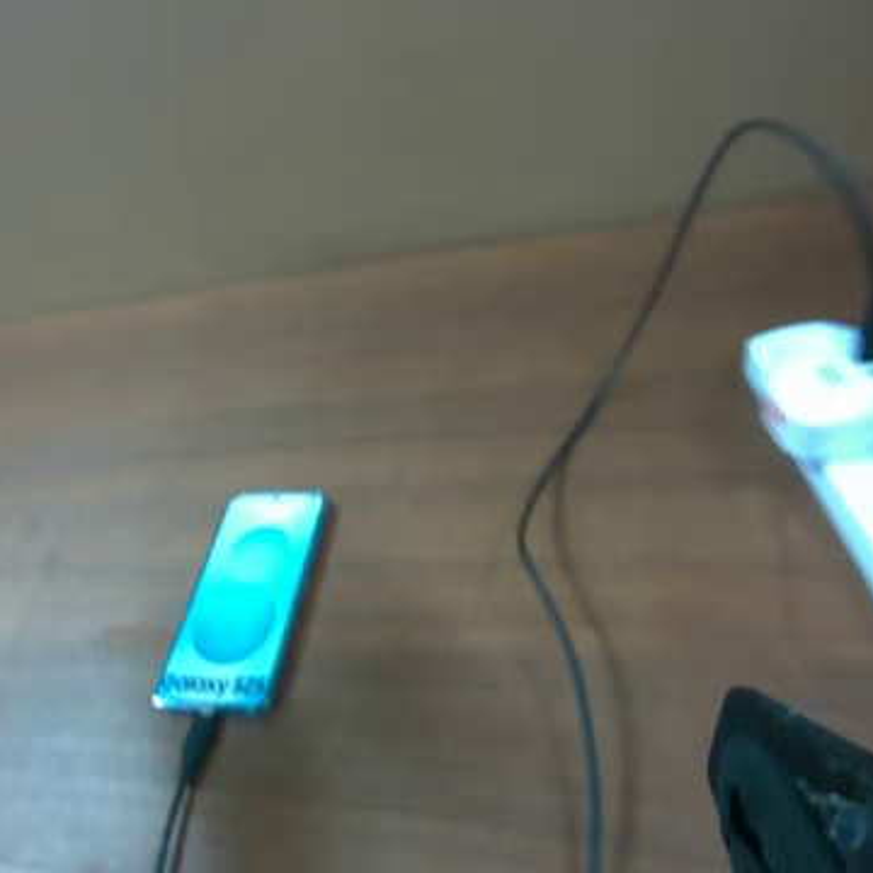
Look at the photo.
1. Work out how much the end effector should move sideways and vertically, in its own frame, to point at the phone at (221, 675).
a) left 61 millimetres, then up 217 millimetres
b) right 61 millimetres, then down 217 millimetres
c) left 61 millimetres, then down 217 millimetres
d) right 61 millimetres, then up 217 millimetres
c) left 61 millimetres, then down 217 millimetres
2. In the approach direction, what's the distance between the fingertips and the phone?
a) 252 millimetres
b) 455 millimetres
a) 252 millimetres
